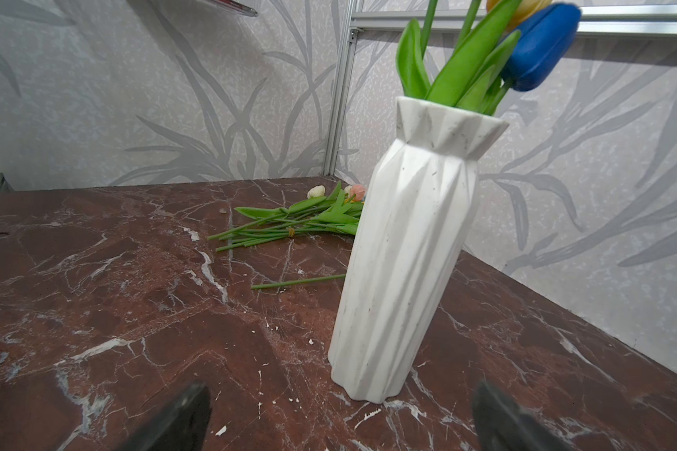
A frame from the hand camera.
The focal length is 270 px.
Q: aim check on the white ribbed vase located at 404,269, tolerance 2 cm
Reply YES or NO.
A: NO
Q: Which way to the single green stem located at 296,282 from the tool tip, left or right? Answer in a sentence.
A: To line up with the single green stem located at 296,282, the gripper must shift left.
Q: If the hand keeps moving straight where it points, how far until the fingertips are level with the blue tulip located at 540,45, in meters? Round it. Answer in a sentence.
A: In the pointing direction, the distance still to close between the jaws and the blue tulip located at 540,45 is 0.12 m.
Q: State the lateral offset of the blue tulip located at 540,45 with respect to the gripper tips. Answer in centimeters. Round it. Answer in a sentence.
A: Taken left-right from the claw, the blue tulip located at 540,45 is located 12 cm to the right.
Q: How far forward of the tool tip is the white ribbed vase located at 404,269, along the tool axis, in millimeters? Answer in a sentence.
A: To be level with the white ribbed vase located at 404,269, the gripper must still advance 97 mm.
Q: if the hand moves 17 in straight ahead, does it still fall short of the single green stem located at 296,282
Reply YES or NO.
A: NO
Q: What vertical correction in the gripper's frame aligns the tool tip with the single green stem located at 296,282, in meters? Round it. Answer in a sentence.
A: In gripper coordinates, the vertical correction needed to align with the single green stem located at 296,282 is 0.13 m down.
